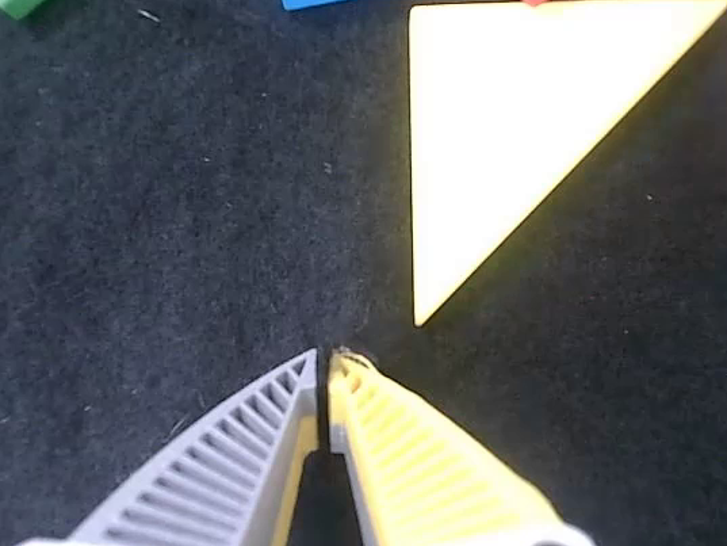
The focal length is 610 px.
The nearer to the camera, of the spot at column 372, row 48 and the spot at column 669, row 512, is the spot at column 669, row 512.
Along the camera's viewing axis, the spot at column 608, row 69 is 158 mm out.
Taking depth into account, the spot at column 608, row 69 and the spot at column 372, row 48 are 62 mm apart.
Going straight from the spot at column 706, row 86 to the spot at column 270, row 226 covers 116 mm.
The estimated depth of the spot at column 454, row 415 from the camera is 148 mm.
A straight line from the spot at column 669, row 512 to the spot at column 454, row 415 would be 53 mm long.
